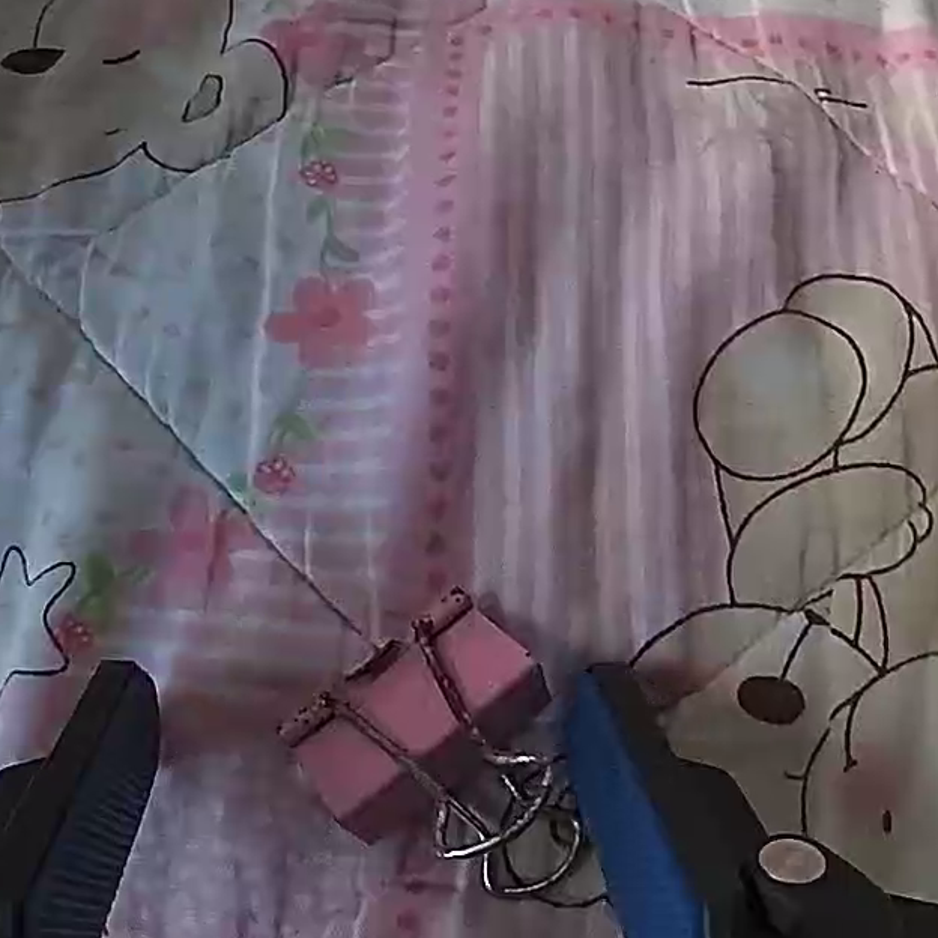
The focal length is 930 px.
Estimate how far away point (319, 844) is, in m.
0.12
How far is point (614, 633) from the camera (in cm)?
12.2
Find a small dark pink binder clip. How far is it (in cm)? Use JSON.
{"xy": [432, 708], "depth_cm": 11.3}
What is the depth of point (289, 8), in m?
0.16
